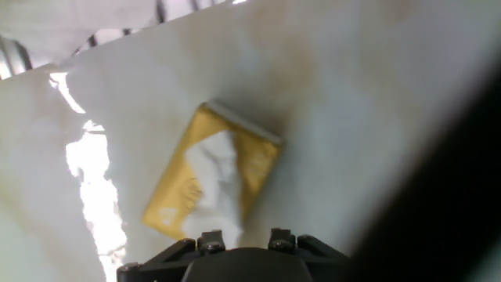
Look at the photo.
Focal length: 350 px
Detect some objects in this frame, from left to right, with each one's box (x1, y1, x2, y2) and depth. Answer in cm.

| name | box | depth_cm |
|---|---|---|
| white cloth | [0, 0, 156, 63] | 38.1 |
| yellow tissue pack | [142, 102, 284, 240] | 33.8 |
| white cloth | [182, 131, 243, 249] | 31.4 |

